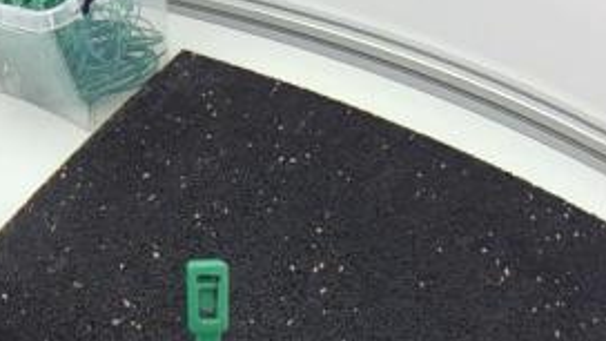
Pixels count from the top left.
<question>From this vantage point, how far off is point (326, 333) in centimetres? A rough figure will do. Format: JSON</question>
<answer>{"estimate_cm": 38}</answer>
<question>Point (101, 273) closer than 20 centimeters to the lens? Format: JSON</question>
<answer>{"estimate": false}</answer>
<question>What is the distance between the camera and point (602, 41) in centimetres? A rough figure will do. Format: JSON</question>
<answer>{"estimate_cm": 47}</answer>
<question>Find the real distance, not the image one, between point (306, 179) and point (468, 12). [centimetres] A rough figure will do. Format: JSON</question>
<answer>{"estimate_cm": 27}</answer>
<question>What's the camera's distance to point (284, 270) in centimetres? A rough figure will do. Format: JSON</question>
<answer>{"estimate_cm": 41}</answer>
<question>Tell me the distance from the camera to point (306, 179). [centimetres] A rough figure will do. Format: JSON</question>
<answer>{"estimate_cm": 47}</answer>
